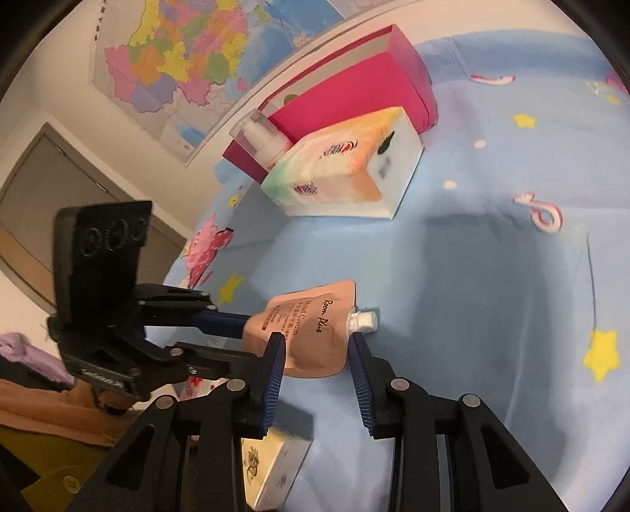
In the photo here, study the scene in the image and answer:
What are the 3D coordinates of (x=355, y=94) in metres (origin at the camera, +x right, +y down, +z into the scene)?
(0.035, -0.165, 0.173)

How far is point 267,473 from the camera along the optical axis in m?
0.092

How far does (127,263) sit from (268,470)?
169 millimetres

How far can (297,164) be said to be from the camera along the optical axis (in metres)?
0.184

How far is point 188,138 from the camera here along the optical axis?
604mm

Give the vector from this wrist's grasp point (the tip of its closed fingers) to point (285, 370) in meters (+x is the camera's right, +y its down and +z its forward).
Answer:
(-0.020, 0.020, 0.007)

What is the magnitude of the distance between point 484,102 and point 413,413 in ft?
0.921

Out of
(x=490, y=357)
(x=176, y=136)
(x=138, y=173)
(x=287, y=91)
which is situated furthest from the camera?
(x=138, y=173)

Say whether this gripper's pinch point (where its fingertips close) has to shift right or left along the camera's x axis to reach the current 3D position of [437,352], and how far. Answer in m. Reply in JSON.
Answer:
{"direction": "right", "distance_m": 0.056}

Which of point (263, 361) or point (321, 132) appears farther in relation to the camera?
point (321, 132)

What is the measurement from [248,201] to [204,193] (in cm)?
66.4

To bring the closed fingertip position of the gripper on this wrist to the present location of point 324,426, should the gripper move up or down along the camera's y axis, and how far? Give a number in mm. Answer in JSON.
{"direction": "down", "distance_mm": 47}

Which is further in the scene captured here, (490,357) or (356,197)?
(356,197)

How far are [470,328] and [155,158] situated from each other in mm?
1138

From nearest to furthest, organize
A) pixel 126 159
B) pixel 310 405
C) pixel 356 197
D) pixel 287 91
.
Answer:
pixel 310 405, pixel 356 197, pixel 287 91, pixel 126 159

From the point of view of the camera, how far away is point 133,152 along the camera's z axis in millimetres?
759

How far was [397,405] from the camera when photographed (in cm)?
7.2

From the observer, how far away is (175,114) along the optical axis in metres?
0.510

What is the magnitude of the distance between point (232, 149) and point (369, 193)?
0.254 metres

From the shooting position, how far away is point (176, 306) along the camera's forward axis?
16.6cm

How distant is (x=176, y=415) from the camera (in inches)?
2.39

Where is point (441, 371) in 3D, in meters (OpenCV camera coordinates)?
(0.057, 0.044, 0.095)

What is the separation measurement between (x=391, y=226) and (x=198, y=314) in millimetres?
155

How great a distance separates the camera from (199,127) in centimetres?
54.9

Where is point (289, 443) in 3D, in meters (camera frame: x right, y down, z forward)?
(-0.014, 0.085, 0.102)

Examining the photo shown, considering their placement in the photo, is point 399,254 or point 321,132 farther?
point 321,132

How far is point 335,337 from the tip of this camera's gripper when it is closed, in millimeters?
9
